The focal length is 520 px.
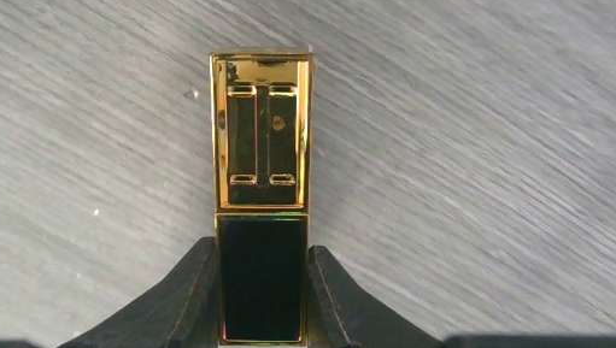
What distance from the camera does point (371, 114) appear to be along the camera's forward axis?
170 millimetres

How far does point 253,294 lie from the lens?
0.132m

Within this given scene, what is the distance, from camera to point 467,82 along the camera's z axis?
0.554ft

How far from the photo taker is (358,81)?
166 mm

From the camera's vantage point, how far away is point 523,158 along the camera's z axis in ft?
0.581

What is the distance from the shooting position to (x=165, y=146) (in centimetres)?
16.7

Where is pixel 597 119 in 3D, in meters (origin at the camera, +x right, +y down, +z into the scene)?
(0.093, -0.017, 0.175)

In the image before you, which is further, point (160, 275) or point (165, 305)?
point (160, 275)

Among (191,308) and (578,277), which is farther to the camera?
(578,277)

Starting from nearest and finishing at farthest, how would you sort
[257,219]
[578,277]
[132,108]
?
[257,219], [132,108], [578,277]

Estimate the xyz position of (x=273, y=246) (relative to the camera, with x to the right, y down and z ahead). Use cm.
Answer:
(-0.9, 1.8, 12.9)

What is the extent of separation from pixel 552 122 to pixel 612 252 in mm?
55

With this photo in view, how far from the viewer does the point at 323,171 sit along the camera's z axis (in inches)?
6.84

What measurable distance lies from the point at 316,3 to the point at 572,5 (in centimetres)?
7.8

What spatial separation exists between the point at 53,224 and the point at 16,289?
3.0cm

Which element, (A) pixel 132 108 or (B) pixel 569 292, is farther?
(B) pixel 569 292

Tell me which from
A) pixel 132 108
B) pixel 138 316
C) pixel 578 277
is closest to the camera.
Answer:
pixel 138 316

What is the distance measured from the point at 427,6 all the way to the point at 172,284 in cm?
11.3

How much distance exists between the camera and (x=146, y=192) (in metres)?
0.171

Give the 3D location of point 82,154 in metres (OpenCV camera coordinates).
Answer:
(-0.074, -0.006, 0.166)

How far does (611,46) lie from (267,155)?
0.119 metres

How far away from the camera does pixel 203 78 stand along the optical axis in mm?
162

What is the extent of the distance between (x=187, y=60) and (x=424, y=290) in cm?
11.4
